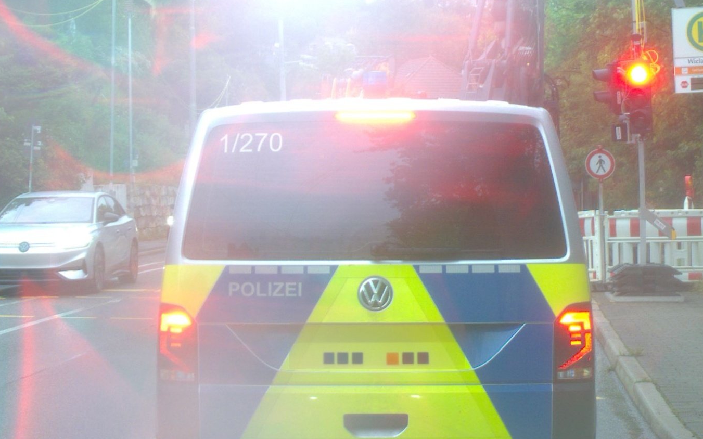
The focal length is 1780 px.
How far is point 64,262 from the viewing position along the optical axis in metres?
26.0

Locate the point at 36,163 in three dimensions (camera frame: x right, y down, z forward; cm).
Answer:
(-749, -132, 4256)

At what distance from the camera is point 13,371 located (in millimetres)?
15482

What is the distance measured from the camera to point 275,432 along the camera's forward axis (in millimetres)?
6988

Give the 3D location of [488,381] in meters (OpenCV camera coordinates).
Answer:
(0.54, 0.64, 7.04)

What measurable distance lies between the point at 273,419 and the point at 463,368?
2.52 ft

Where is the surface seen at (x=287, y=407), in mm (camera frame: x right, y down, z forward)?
(-251, 731, 6995)

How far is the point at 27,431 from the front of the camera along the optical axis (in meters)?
11.8

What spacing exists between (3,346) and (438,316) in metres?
11.3

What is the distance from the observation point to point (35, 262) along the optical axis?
85.2 ft

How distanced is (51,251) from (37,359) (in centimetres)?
1007

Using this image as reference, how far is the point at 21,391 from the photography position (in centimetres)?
1412

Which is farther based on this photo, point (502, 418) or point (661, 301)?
point (661, 301)

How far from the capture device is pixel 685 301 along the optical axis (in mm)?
22013

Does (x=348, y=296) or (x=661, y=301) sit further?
(x=661, y=301)

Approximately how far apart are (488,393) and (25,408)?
6.71 meters

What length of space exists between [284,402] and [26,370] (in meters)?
8.90

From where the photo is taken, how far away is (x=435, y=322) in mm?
6970

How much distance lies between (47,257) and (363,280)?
19.7 meters

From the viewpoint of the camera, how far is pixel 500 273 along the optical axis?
6985 mm
